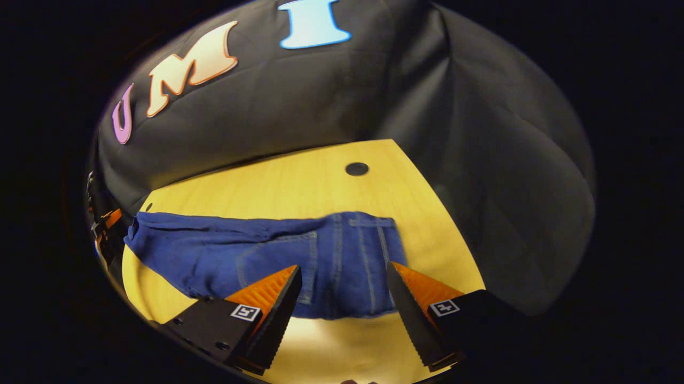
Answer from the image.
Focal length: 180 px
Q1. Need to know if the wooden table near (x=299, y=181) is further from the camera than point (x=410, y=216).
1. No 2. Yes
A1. 2.

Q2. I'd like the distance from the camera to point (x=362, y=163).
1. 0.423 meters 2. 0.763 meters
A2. 1.

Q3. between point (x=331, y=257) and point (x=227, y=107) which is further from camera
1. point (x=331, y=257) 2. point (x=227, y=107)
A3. 2.

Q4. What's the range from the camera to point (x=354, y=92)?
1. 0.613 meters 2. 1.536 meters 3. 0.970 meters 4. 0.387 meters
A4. 4.

